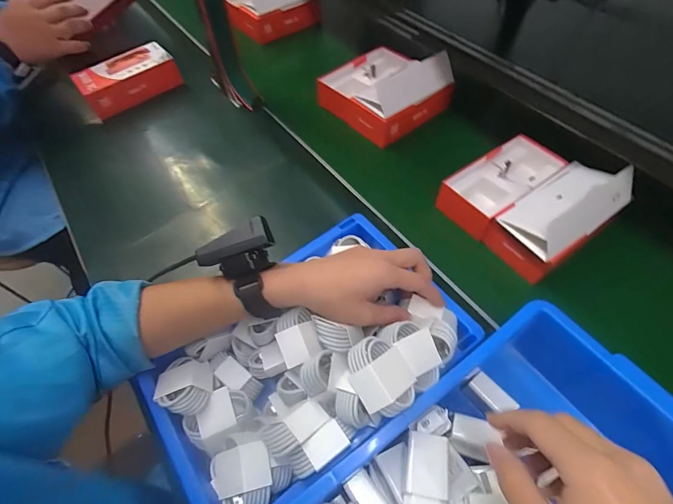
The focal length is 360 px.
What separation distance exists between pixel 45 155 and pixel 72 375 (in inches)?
23.38

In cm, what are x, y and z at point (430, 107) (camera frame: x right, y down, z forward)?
(16.9, -26.1, 64.8)

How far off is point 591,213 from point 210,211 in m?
0.539

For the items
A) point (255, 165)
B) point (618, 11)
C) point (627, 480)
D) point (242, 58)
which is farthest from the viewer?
point (618, 11)

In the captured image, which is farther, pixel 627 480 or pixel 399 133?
pixel 399 133

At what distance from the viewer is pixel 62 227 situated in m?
0.766

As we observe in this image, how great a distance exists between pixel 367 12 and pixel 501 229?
0.700 m

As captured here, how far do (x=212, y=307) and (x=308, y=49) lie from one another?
31.42 inches

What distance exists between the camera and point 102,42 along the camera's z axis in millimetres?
757

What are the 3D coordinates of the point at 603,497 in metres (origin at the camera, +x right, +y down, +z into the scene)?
(0.129, 0.119, 0.174)

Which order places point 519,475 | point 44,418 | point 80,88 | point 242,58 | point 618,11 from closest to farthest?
1. point 519,475
2. point 44,418
3. point 80,88
4. point 242,58
5. point 618,11

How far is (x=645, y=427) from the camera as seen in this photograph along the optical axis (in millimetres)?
319

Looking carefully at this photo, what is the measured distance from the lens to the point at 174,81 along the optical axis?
0.753 m

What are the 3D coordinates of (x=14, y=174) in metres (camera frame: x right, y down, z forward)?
(-0.637, -0.152, 0.711)

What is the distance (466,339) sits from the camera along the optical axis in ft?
1.210

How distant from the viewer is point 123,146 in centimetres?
70.4

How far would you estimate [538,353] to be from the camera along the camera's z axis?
0.364 meters

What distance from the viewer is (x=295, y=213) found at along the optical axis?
0.556 metres

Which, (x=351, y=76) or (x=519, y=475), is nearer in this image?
(x=519, y=475)

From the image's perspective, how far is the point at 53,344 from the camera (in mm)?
292

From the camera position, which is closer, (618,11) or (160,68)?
(160,68)

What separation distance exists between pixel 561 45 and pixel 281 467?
1389 millimetres

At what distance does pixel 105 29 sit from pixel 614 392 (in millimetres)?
1060
